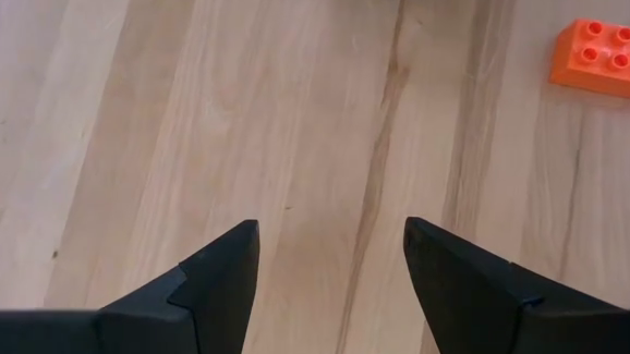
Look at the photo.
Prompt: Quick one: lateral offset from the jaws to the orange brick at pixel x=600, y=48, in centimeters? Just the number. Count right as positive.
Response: +15.8

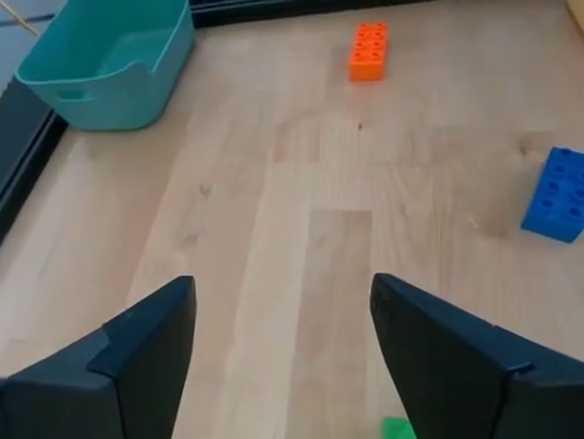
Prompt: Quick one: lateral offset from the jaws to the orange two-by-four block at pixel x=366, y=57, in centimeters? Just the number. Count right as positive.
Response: +10.1

